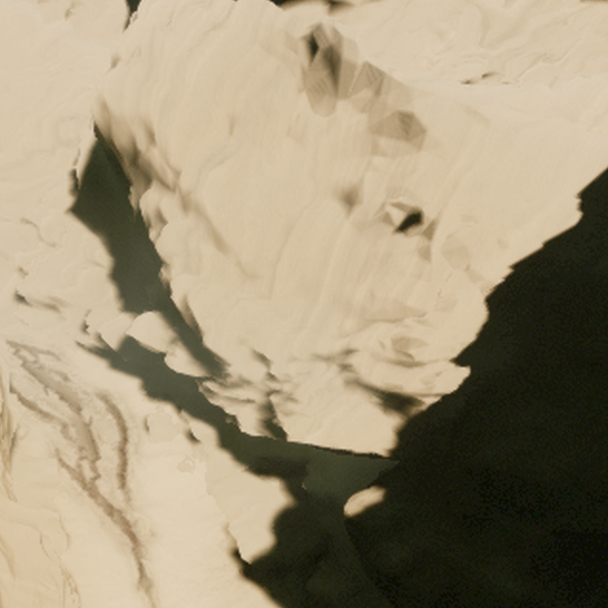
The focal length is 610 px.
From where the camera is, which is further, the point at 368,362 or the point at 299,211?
the point at 299,211

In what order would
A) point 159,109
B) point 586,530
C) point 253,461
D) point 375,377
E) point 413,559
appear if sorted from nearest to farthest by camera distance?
point 586,530
point 413,559
point 375,377
point 159,109
point 253,461

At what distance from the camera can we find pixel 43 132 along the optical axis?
35.8m

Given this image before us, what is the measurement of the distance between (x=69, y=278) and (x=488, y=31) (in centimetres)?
2212

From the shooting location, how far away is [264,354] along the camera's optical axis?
23652 millimetres

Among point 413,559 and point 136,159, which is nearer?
point 413,559

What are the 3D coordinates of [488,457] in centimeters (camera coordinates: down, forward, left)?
(443, 1775, -509)

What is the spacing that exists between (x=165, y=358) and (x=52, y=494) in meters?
7.31

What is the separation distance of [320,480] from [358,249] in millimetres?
11014

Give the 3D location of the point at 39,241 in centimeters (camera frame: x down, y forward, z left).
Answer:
(-336, 3250, 1463)

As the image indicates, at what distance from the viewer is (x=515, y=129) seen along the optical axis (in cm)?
1971

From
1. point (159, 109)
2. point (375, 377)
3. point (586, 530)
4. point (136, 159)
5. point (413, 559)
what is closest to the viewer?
point (586, 530)

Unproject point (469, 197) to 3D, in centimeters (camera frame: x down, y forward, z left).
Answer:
(-308, 1985, -483)

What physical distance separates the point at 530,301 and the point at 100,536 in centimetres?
1826

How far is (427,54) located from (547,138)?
6.87 meters

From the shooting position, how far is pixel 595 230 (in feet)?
67.3

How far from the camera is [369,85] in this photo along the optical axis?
69.7ft

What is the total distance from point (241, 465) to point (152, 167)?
13.7 meters

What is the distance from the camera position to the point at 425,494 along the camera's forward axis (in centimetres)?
2095

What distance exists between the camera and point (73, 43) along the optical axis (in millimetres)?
38875

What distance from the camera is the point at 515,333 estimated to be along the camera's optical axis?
2059 centimetres

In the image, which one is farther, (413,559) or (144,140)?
(144,140)

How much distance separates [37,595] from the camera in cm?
1348
